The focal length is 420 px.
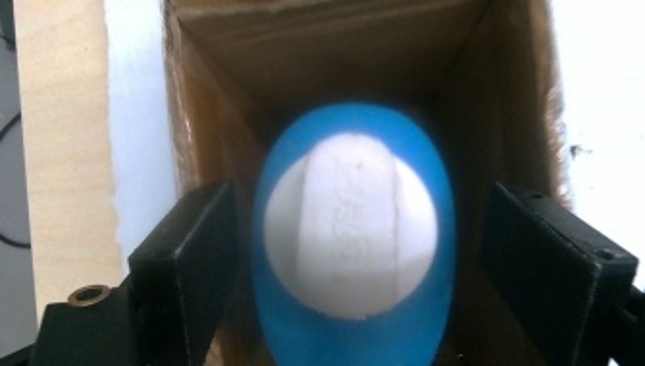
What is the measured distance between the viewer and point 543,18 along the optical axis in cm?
10.3

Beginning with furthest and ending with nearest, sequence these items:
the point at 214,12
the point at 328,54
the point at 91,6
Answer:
the point at 91,6, the point at 328,54, the point at 214,12

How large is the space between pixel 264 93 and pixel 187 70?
0.197 feet

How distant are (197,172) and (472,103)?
0.106 m

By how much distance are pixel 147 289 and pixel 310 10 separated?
84 millimetres

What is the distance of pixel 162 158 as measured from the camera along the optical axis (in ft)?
0.969

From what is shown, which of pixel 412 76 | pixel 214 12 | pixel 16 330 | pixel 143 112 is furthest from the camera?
pixel 16 330

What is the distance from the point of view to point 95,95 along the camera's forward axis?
12.44 inches

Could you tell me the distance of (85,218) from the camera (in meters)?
0.310

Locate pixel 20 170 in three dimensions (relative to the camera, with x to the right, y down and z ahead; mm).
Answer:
(-786, -32, 1067)

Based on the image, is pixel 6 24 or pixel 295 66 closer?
pixel 295 66

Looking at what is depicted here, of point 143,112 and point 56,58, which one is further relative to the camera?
point 56,58

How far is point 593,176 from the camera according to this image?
0.255 meters

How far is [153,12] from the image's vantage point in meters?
0.307

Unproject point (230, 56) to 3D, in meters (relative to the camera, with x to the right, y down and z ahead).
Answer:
(-0.030, -0.041, 0.136)

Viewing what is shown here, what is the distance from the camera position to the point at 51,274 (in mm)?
311

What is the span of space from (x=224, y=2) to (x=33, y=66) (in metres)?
0.247

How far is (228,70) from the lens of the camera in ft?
0.478

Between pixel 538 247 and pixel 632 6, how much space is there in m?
0.267

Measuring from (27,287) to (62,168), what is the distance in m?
0.953

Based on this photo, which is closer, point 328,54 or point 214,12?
point 214,12

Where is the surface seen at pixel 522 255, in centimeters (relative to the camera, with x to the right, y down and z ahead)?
(4.1, 1.5, 8.5)

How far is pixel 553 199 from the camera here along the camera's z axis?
0.087 metres
